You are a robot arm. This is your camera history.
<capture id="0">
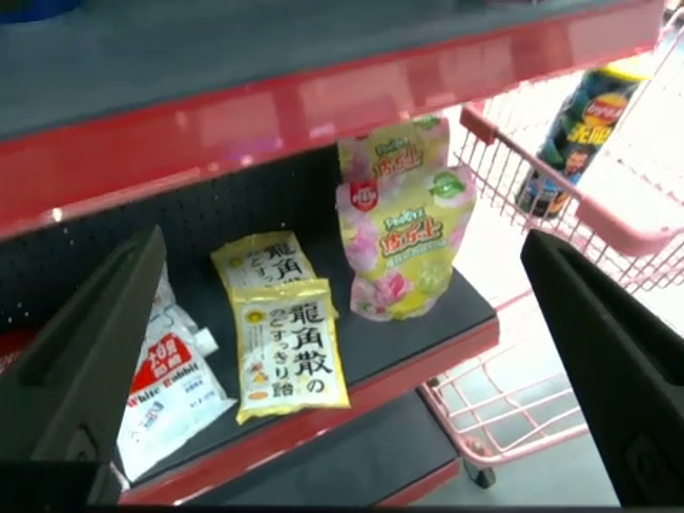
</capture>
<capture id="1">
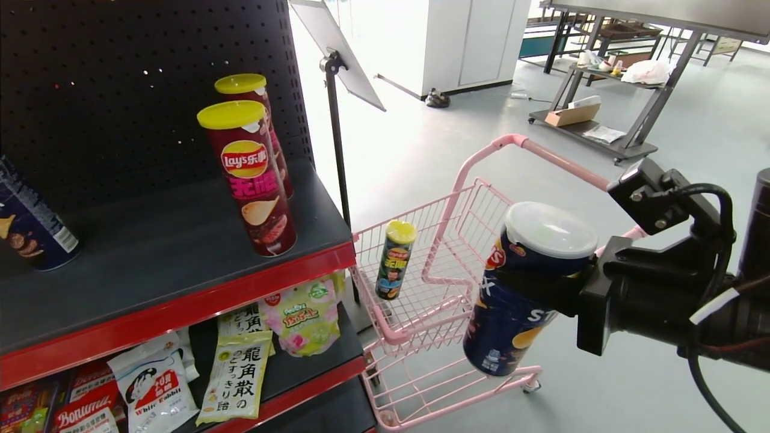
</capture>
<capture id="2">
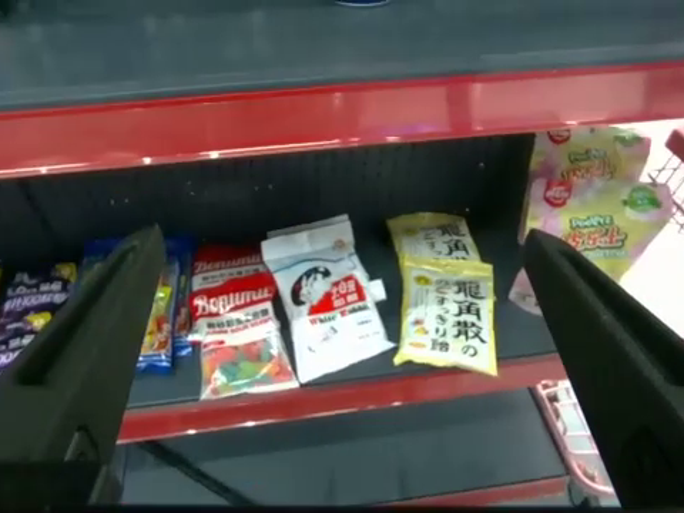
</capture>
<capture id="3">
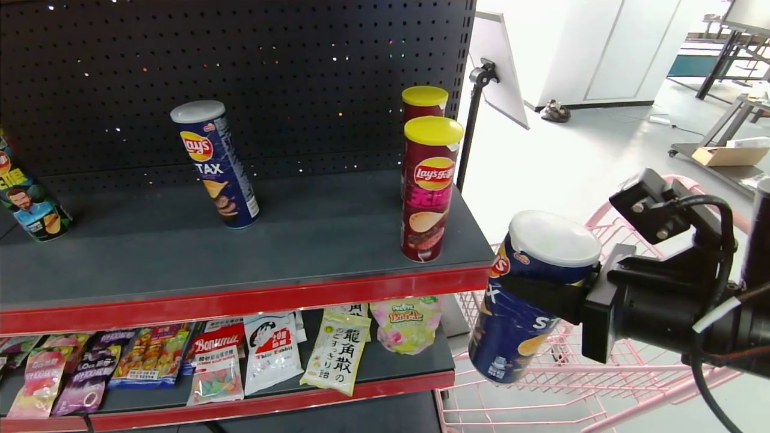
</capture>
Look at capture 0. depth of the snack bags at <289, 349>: 0.578 metres
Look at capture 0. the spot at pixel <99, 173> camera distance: 0.218 metres
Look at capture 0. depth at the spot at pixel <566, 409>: 1.162 metres
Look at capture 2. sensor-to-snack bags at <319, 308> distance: 0.641 metres
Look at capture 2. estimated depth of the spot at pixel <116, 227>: 0.716 metres
